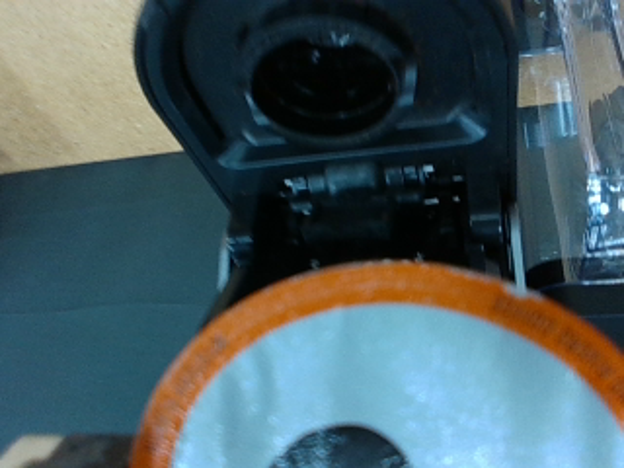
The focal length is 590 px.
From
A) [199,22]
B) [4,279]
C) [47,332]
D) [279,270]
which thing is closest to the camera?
[199,22]

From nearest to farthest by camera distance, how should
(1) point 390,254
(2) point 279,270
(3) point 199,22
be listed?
(3) point 199,22 → (1) point 390,254 → (2) point 279,270

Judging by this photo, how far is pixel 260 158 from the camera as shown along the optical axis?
0.758ft

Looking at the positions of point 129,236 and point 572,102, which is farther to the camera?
point 129,236

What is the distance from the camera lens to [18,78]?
596 millimetres

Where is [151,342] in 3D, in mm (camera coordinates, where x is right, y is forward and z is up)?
(-155, 543, -99)

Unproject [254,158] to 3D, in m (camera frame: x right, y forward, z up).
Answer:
(-0.026, 0.231, 0.029)

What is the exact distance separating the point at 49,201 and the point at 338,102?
1.879 feet

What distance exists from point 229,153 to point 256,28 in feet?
0.203

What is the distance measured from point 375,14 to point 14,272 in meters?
0.593

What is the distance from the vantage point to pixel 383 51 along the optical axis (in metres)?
0.179

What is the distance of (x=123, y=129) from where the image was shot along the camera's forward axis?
25.65 inches

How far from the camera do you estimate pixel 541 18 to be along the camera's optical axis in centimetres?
32.1

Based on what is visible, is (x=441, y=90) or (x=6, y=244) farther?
(x=6, y=244)

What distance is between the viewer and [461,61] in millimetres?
190

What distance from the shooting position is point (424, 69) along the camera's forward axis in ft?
0.637

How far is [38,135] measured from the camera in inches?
26.50

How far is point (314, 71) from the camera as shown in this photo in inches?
8.62

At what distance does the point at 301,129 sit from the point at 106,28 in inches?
15.46

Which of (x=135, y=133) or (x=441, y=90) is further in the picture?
(x=135, y=133)

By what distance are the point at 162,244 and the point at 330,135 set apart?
1.401 feet

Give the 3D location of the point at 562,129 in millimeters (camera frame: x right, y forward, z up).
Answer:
(111, 277, 48)
